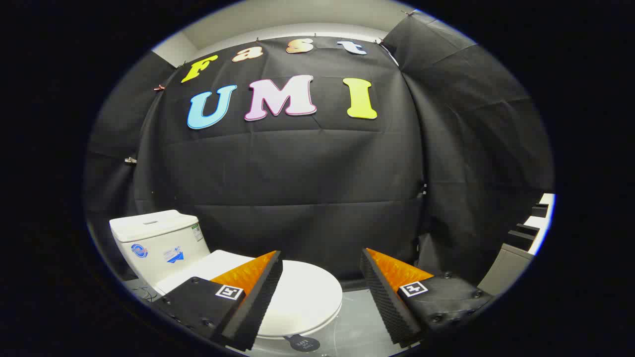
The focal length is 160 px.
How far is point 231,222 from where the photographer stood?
26.59 inches

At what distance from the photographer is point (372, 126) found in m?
0.746

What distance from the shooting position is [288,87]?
0.700 meters

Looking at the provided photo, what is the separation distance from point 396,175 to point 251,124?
0.771 meters

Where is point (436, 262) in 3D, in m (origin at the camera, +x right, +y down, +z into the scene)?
(0.632, 0.489, 0.628)

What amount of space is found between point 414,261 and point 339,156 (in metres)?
0.864

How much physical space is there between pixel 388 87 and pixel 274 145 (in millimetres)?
785

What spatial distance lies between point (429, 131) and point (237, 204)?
1073mm

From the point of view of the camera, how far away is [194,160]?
653mm

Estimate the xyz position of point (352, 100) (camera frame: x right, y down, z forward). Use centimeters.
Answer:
(16.2, -50.6, 73.4)

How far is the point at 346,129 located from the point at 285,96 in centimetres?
37.1

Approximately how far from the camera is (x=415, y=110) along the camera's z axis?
76.9 cm

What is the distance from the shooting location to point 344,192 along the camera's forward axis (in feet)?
2.405

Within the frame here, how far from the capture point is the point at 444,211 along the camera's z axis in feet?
2.093

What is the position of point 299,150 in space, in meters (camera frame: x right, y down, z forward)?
(-0.100, -0.179, 0.713)

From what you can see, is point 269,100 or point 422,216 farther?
point 422,216

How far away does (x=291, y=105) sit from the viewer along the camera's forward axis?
70.6 centimetres

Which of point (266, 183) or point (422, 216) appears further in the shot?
point (422, 216)

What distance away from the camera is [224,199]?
0.674 metres

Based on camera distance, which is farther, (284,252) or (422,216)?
(422,216)

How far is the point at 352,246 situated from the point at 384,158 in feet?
1.701
